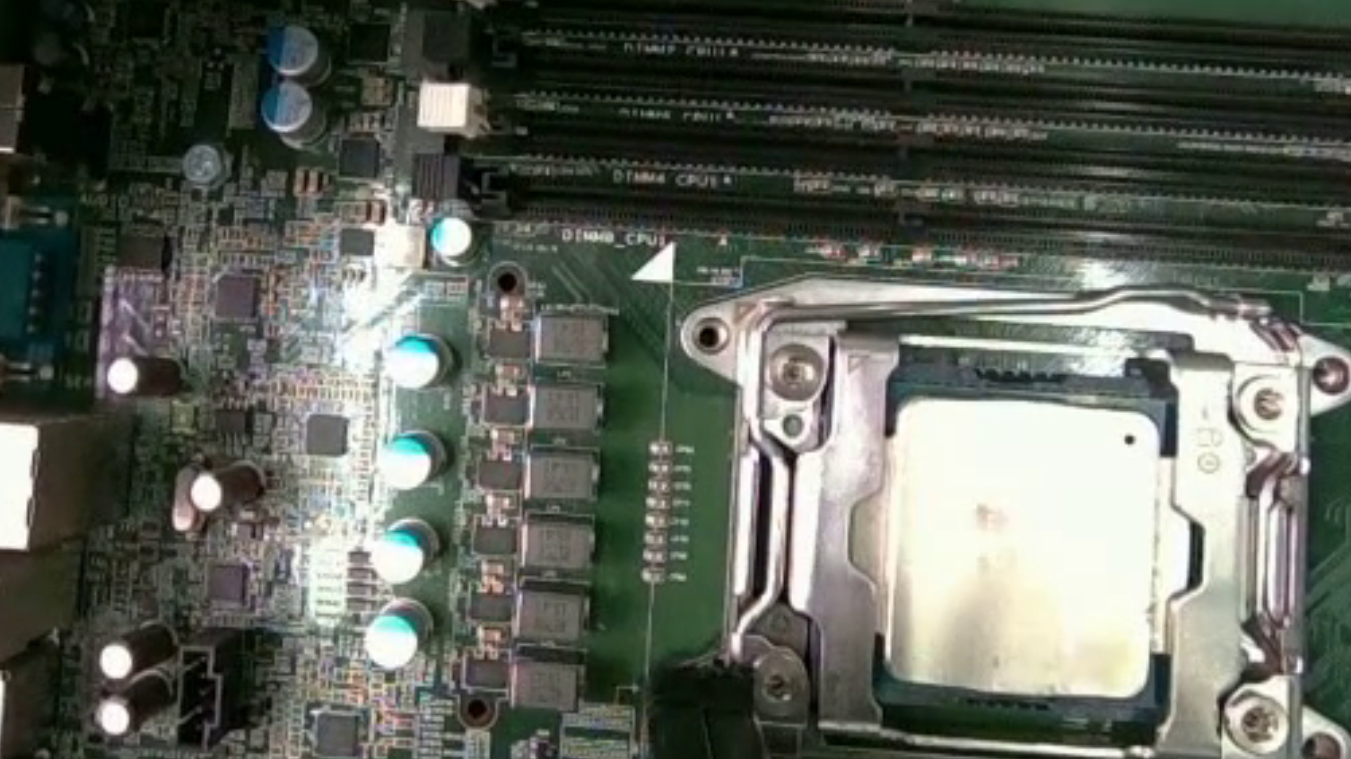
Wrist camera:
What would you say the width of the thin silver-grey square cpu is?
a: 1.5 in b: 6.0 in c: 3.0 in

a

